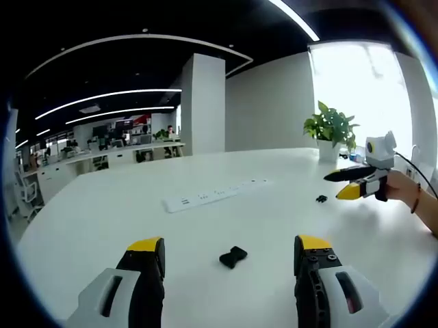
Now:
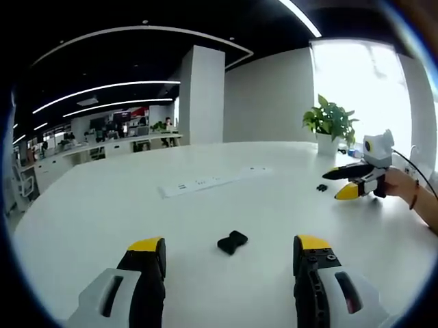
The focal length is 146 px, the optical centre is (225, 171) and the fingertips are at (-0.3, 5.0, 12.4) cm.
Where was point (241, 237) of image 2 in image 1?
[241, 252]
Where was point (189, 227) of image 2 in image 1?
[192, 243]
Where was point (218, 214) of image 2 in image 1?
[220, 229]
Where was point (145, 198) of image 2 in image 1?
[149, 212]
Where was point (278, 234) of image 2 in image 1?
[278, 246]
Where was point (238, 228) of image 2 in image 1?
[238, 244]
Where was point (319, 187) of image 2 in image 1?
[319, 198]
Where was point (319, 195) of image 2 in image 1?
[319, 206]
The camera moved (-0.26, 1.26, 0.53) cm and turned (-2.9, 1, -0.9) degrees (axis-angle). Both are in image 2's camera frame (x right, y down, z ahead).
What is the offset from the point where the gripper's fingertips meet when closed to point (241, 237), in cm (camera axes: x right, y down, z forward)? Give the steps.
Match in image 1: (241, 252)
Lens distortion: too large to triangulate
Depth by eye ≈ 14.1 cm
Right of the camera ≈ 1.7 cm
Down from the camera ≈ 7.0 cm
From the fingertips = (right, down, depth) − fingertips = (1.7, 7.0, 14.1) − (-0.3, 5.0, 12.4) = (2.0, 2.0, 1.7) cm
Is that point where the fingertips would close? no
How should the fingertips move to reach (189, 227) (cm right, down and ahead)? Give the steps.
Match in image 1: (192, 243)
Lens distortion: too large to triangulate
Depth by eye ≈ 16.5 cm
Right of the camera ≈ -4.3 cm
Down from the camera ≈ 7.0 cm
From the fingertips = (right, down, depth) − fingertips = (-4.3, 7.0, 16.5) − (-0.3, 5.0, 12.4) = (-4.0, 2.0, 4.1) cm
Is that point where the fingertips would close? no
